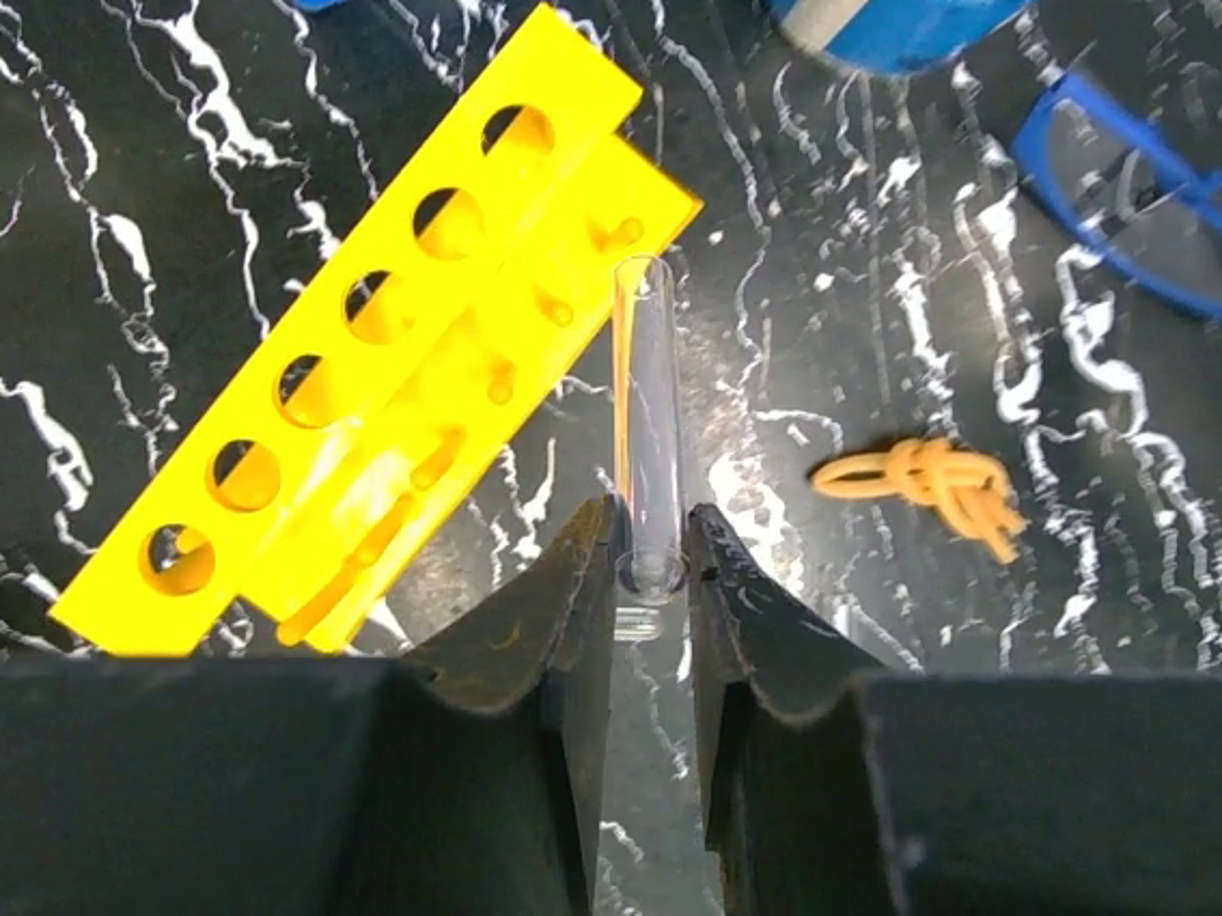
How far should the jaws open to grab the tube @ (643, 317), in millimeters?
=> 12 millimeters
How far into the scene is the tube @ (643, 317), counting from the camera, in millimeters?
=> 166 millimeters
